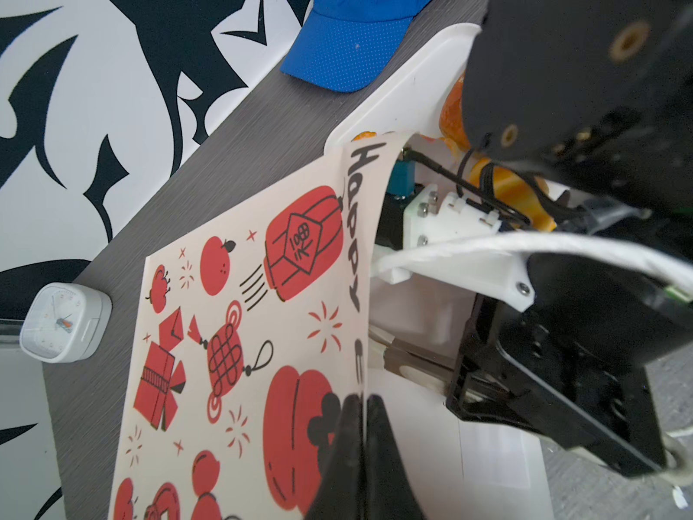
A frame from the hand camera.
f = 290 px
Prompt: dist the spot at pixel (199,91) to the spot at pixel (145,53)?
A: 72 millimetres
B: 127 millimetres
C: 23 millimetres
D: 41 millimetres
Response: A

Prompt: Which is farther away in this picture, the spot at pixel (199,91) or the spot at pixel (300,196)?
A: the spot at pixel (199,91)
B: the spot at pixel (300,196)
Response: A

Prompt: Is the spot at pixel (120,68) nearer to the camera than the spot at pixel (34,280), or the other way round?
A: the spot at pixel (120,68)
B: the spot at pixel (34,280)
Response: A

Prompt: Could you estimate how far the spot at pixel (105,392) is from the camera?
A: 129 millimetres
B: 398 millimetres
C: 699 millimetres
D: 226 millimetres
Response: B

Prompt: Please tell me the depth of the spot at pixel (145,53) as seen from the camera.
A: 377 millimetres
B: 640 millimetres
Response: A

Prompt: From the camera, how far is the spot at pixel (182,198)?
A: 945 millimetres
B: 438 millimetres
C: 2041 millimetres
Response: B

Prompt: The spot at pixel (120,68) and the spot at pixel (105,392): distance?
A: 388 millimetres
B: 204 millimetres
Response: A

